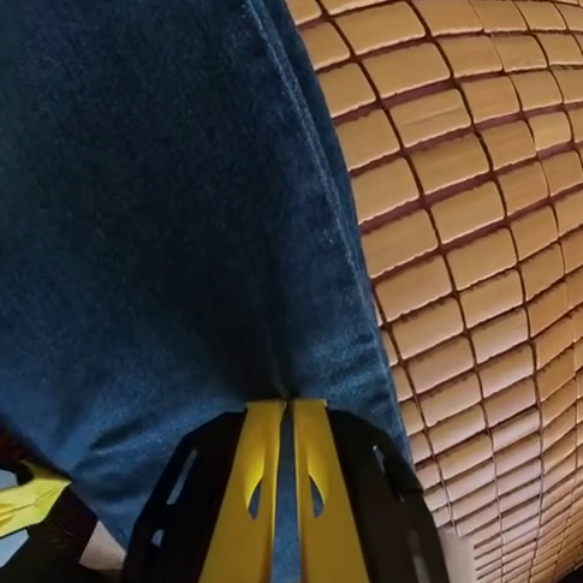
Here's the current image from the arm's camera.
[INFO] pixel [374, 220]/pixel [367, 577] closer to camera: pixel [367, 577]
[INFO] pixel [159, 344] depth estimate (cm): 13.7
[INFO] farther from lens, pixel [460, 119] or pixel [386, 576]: pixel [460, 119]
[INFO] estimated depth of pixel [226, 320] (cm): 13.7
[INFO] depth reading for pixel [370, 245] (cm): 14.7
